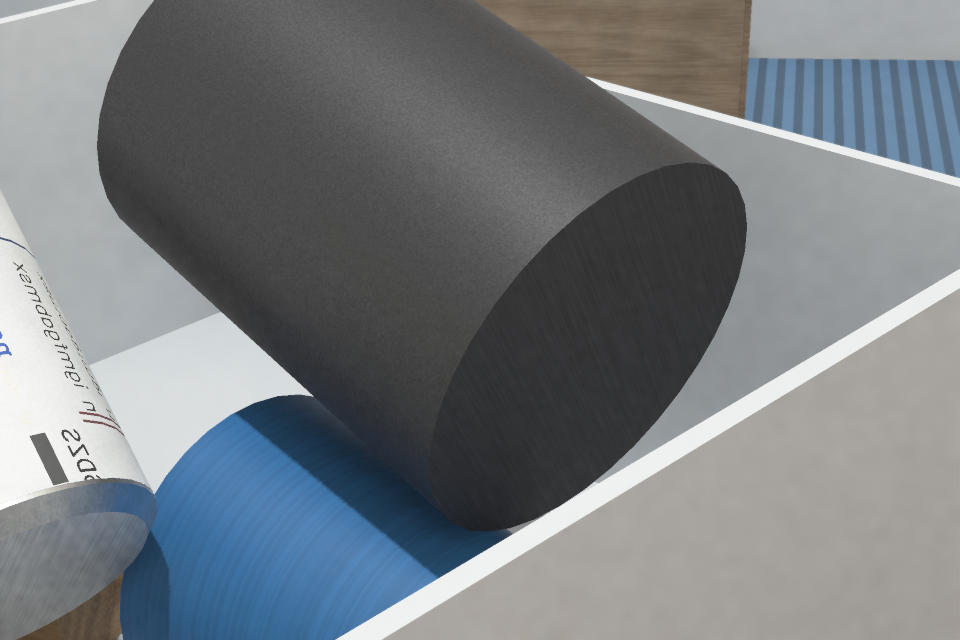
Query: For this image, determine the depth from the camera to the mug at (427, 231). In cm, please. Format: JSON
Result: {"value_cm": 32.3}
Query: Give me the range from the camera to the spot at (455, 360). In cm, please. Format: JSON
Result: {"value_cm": 31.7}
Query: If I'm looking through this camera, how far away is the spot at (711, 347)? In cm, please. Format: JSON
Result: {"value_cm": 45.9}
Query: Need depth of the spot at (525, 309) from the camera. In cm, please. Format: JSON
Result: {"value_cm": 32.1}
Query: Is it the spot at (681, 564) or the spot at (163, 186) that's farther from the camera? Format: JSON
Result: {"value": "spot at (163, 186)"}
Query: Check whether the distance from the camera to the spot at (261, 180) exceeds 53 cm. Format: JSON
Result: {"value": false}
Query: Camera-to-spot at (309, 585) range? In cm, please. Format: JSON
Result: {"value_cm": 35.3}
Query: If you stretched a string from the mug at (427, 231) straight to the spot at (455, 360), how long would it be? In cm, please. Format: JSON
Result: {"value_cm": 2.5}
